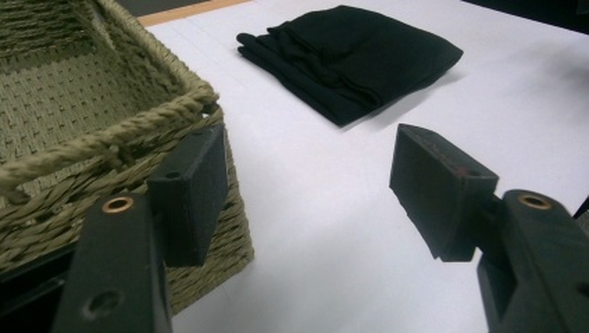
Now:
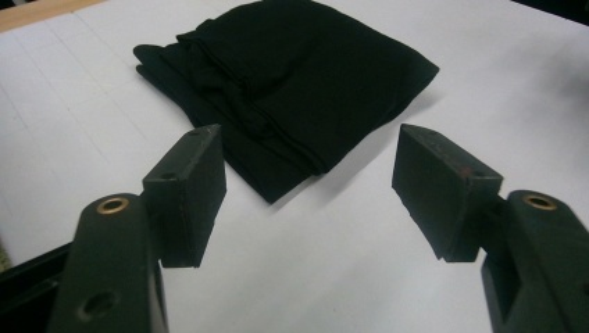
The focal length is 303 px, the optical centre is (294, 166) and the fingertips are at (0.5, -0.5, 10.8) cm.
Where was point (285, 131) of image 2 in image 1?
[352, 81]
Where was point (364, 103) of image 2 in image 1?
[407, 69]
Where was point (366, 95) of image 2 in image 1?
[408, 64]
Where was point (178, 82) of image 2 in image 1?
[271, 55]
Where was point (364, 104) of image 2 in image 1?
[407, 69]
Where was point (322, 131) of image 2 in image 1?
[379, 82]
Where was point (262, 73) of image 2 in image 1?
[333, 48]
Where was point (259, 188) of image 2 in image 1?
[333, 116]
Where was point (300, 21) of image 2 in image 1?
[357, 21]
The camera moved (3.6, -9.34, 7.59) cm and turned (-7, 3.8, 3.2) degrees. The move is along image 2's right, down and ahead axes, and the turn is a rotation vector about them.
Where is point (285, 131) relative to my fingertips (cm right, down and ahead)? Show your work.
Match in image 1: (352, 81)
Lens distortion: small
Corrected for the turn = (352, 81) rotated by (7, -3.8, -3.2) degrees = (327, 38)
Parallax in y = 38 - 131 = -93 px
Pixels from centre = 38 - 166 = -128 px
Depth = (focal length * move down - pixels from centre * move ahead) / parallax = (303 * (-9.34) - (-128) * 7.59) / (-93) = (-2830.02 - (-971.52)) / (-93) = -1858.5 / (-93) = 20.0 cm
Right of the camera = (x - centre x) * depth / focal length = (285 - 294) * 20.0 / 303 = -0.6 cm
Down from the camera = (y - centre y) * depth / focal length = (131 - 166) * 20.0 / 303 = -2.3 cm
Offset = (right, down, depth) - fingertips = (-0.6, -2.3, 20.0) - (0.5, -0.5, 10.8) = (-1.1, -1.8, 9.2) cm
Would the fingertips close on that exact spot? no
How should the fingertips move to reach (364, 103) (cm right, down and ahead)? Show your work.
Match in image 1: (407, 69)
Lens distortion: small
Corrected for the turn = (407, 69) rotated by (7, -3.8, -3.2) degrees = (383, 23)
Parallax in y = 23 - 103 = -80 px
Pixels from centre = 23 - 166 = -143 px
Depth = (focal length * move down - pixels from centre * move ahead) / parallax = (303 * (-9.34) - (-143) * 7.59) / (-80) = (-2830.02 - (-1085.37)) / (-80) = -1744.65 / (-80) = 21.8 cm
Right of the camera = (x - centre x) * depth / focal length = (364 - 294) * 21.8 / 303 = 5.0 cm
Down from the camera = (y - centre y) * depth / focal length = (103 - 166) * 21.8 / 303 = -4.5 cm
Offset = (right, down, depth) - fingertips = (5.0, -4.5, 21.8) - (0.5, -0.5, 10.8) = (4.5, -4.0, 11.0) cm
Would the fingertips close on that exact spot? no
